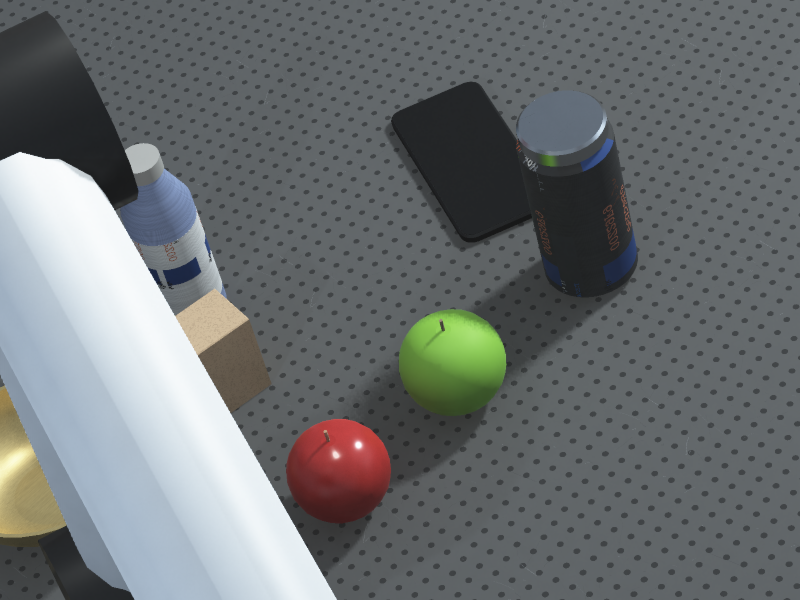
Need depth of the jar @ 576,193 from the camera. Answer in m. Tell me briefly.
2.03 metres.
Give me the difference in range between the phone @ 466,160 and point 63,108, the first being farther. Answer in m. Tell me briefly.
0.76 metres.
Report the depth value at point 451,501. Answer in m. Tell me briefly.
2.01 metres, roughly.
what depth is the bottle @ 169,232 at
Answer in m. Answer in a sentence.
It's about 2.09 metres away.
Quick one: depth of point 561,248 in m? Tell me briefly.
Estimated at 2.07 metres.
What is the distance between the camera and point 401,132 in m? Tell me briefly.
Around 2.25 metres.
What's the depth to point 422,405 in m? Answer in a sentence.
I'd estimate 2.04 metres.
